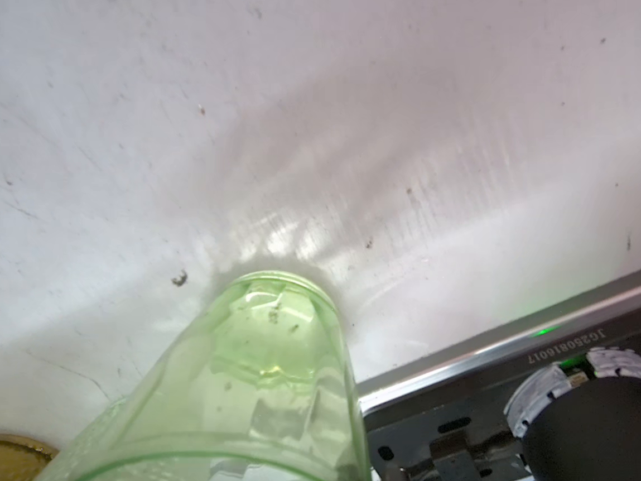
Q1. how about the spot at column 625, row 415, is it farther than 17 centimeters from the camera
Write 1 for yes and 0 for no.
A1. 0

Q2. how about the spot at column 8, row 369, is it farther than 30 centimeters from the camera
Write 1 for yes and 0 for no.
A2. 0

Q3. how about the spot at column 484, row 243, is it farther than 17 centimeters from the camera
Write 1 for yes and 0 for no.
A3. 0

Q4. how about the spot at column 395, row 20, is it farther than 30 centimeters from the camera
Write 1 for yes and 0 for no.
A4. 0

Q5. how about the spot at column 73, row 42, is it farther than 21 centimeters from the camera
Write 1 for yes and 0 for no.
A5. 0

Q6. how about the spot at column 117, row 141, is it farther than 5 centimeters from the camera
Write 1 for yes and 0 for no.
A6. 1

